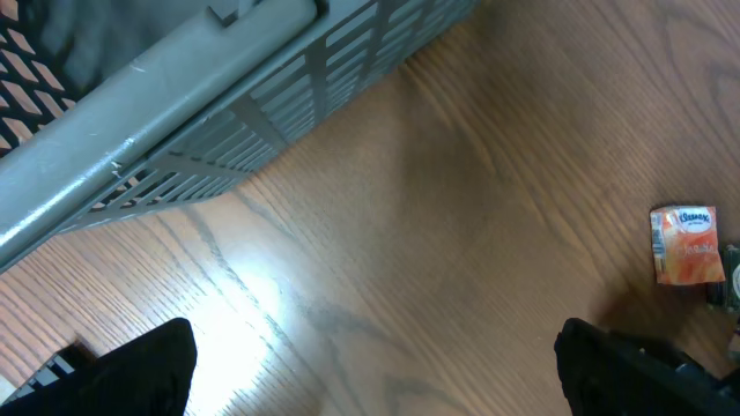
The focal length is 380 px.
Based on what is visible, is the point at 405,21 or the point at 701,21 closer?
the point at 405,21

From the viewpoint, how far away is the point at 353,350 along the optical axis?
1.160ft

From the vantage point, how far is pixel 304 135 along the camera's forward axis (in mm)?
352

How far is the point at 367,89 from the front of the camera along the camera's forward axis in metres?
0.36

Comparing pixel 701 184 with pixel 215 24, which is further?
pixel 701 184

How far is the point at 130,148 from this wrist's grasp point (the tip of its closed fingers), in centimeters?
9.0

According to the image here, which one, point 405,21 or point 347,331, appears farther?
point 347,331

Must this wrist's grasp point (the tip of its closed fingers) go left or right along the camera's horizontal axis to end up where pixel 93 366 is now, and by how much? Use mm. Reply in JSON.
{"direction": "left", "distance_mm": 52}

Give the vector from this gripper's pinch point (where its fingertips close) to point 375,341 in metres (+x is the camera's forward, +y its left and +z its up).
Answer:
(0.260, -0.003, -0.092)

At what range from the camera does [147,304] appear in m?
0.34

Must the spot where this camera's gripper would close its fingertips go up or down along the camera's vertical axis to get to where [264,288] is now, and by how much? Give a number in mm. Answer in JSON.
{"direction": "down", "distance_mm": 39}

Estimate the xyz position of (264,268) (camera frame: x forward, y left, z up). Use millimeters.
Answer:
(347, 101, -55)

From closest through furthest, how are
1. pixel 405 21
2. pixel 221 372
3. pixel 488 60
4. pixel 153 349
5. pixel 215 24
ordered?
pixel 153 349, pixel 215 24, pixel 405 21, pixel 221 372, pixel 488 60

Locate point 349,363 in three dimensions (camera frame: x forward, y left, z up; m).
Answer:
(0.353, 0.022, -0.145)

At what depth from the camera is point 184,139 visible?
5.46 inches

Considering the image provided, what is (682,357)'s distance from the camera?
271mm

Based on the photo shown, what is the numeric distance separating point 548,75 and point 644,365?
37.0 centimetres

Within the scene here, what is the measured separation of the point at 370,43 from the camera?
0.630 feet

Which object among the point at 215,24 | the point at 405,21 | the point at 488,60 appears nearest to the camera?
the point at 215,24

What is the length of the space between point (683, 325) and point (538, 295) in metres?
0.16

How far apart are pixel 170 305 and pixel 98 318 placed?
63 millimetres

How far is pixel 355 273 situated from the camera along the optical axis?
13.97 inches

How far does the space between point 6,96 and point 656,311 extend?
0.58 m

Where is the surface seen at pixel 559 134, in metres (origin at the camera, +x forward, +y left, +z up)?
(0.376, -0.187, 0.075)

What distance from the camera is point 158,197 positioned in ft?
0.67
